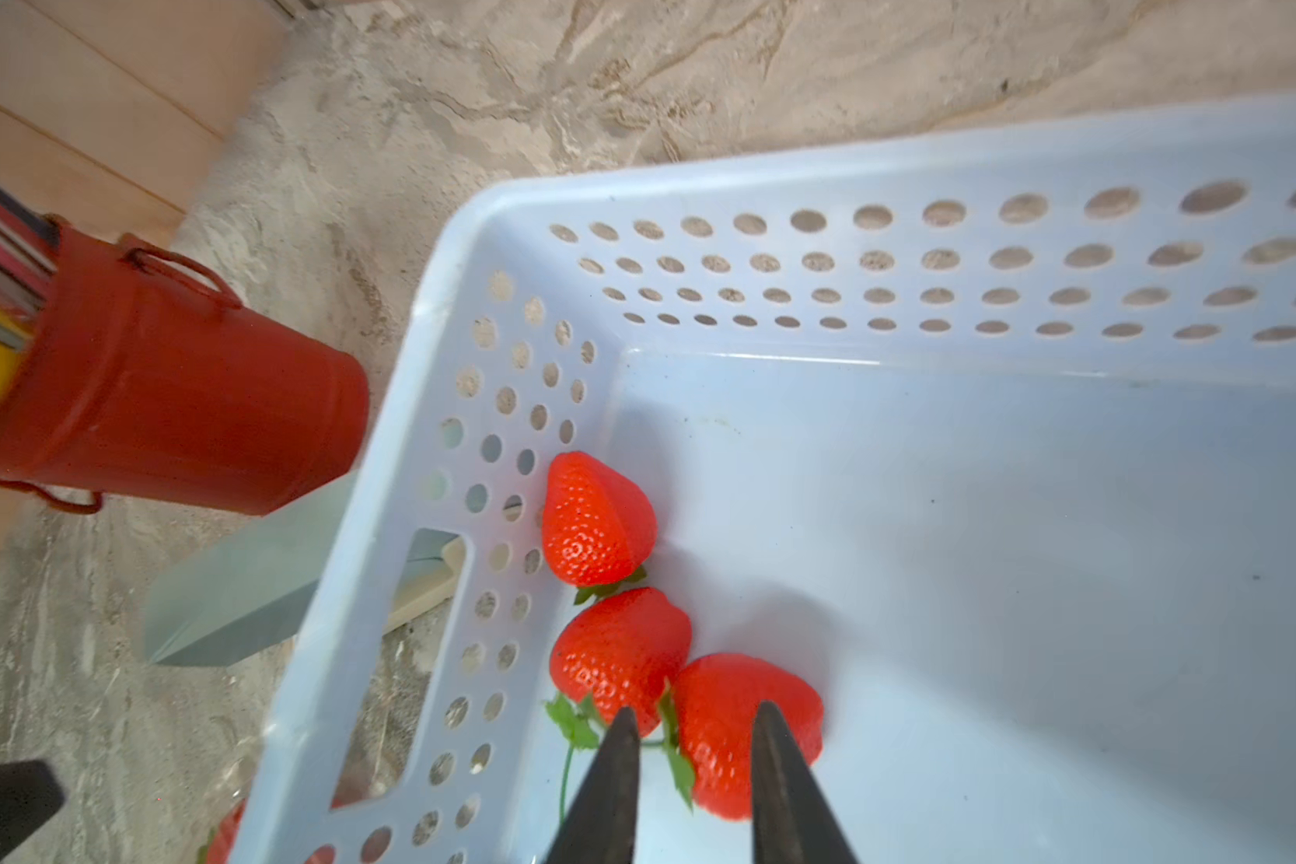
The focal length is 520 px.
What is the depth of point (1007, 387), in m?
0.16
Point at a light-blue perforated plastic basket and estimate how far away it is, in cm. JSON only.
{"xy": [1033, 407], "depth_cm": 15.5}
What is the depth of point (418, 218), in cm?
31.0
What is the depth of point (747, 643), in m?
0.17
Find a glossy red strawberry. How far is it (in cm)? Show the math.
Location: (618, 655)
Endpoints: (565, 626), (676, 676)
Span in the image = √((676 - 565)² + (676 - 626)²) = 122 px
Physical span ≈ 3.6 cm
Distance = focal length · physical span / span in the image = 520 · 3.6 / 122 = 15.3 cm
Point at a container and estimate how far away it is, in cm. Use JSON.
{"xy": [167, 397], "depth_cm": 20.1}
